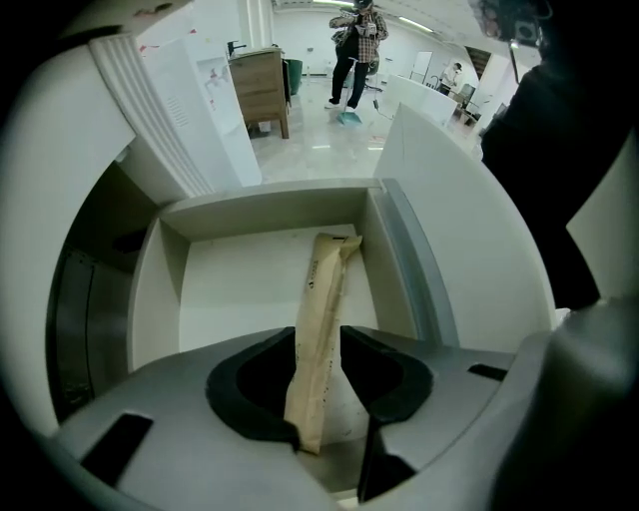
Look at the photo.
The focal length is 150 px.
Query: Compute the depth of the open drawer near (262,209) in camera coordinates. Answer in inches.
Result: 5.3 in.
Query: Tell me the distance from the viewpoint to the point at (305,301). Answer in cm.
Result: 13.9 cm.
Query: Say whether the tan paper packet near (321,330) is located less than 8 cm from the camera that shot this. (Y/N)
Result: N.
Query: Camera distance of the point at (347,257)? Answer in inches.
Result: 6.4 in.
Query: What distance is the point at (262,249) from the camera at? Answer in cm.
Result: 15.8 cm.
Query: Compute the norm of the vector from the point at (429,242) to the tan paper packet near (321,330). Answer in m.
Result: 0.111 m.
